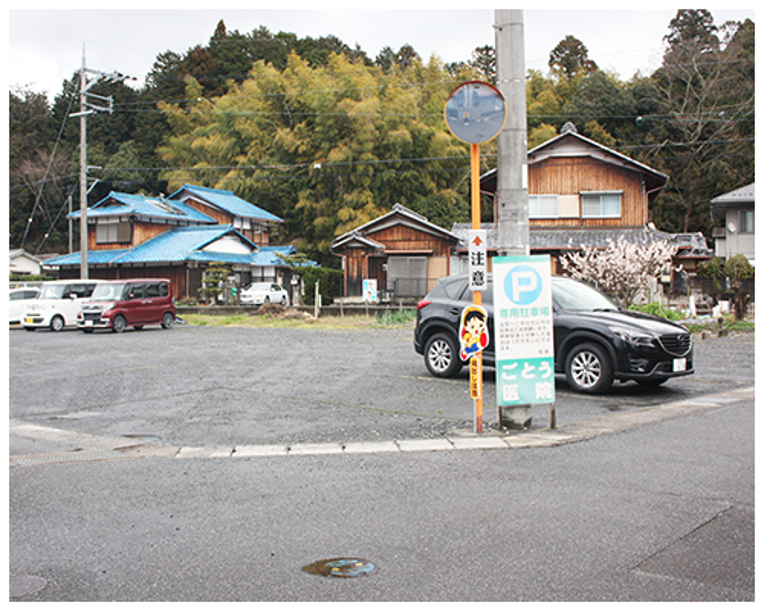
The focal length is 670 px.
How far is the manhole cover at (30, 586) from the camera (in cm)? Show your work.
Edge pixels: (9, 588), (47, 584)
Real size ≈ 20.0 cm
Apparent size = sqrt((47 - 9)^2 + (588 - 584)^2) = 38 px
Distance = focal length * real size / apparent size = 670 * 20.0 / 38 = 352.6 cm
